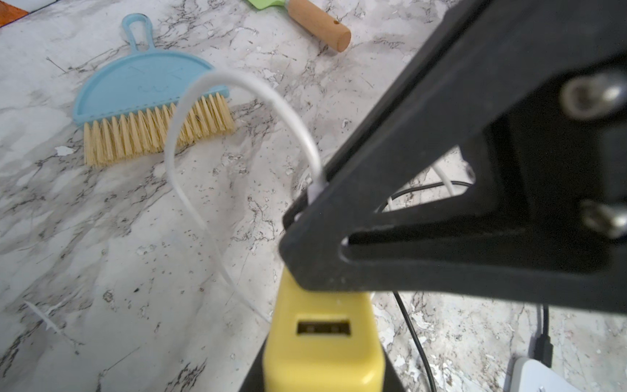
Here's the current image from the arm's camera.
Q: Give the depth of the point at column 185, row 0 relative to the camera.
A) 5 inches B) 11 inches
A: B
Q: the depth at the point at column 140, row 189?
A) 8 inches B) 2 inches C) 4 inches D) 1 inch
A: A
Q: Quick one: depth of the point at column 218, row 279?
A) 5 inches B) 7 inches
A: B
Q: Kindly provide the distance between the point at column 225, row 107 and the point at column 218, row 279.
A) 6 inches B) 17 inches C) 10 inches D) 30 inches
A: A
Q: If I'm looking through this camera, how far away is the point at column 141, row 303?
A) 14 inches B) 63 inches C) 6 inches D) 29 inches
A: C
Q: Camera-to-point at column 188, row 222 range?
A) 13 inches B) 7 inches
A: B
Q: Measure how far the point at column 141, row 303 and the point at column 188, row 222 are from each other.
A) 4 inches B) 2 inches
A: B
